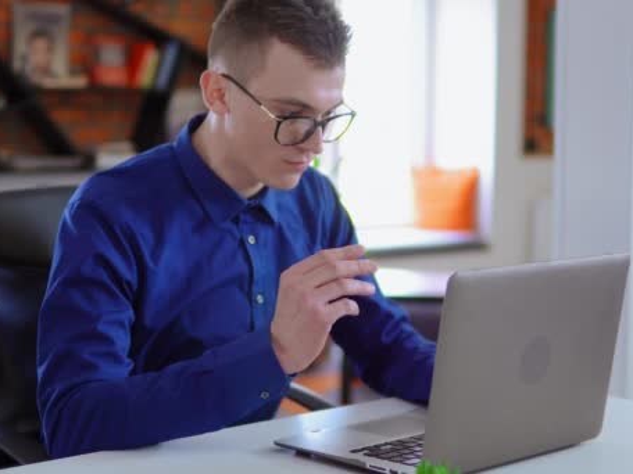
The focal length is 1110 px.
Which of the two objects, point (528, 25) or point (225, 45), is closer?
point (225, 45)

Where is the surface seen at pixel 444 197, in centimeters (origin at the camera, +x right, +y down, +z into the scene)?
(71, -22, 609)

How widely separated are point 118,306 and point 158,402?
0.21 meters

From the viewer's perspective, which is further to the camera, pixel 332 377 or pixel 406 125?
pixel 406 125

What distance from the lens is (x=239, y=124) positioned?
170 cm

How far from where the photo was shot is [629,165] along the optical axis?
2.45 m

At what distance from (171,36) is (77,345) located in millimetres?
3868

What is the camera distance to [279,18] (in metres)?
1.69

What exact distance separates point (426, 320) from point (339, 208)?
46.0 inches

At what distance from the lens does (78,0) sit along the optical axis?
4.98 meters

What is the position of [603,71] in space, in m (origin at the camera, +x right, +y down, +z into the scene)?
(0.64, -0.37, 2.48)

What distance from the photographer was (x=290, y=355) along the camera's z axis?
1377 mm

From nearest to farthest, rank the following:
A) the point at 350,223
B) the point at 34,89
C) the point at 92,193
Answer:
the point at 92,193
the point at 350,223
the point at 34,89

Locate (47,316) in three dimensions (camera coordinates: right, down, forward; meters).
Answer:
(-0.36, 0.11, 1.51)

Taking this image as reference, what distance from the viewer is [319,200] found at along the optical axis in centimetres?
197

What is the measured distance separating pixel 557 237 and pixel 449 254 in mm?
3247

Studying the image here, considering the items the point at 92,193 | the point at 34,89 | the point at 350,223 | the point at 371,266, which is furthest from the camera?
the point at 34,89

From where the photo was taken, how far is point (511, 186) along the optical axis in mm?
6055

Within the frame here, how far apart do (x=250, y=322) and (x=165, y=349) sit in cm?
14

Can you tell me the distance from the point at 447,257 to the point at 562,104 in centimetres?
331

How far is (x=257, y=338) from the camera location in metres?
1.39

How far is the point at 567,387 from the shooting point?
1370 millimetres

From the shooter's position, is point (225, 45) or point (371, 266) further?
point (225, 45)
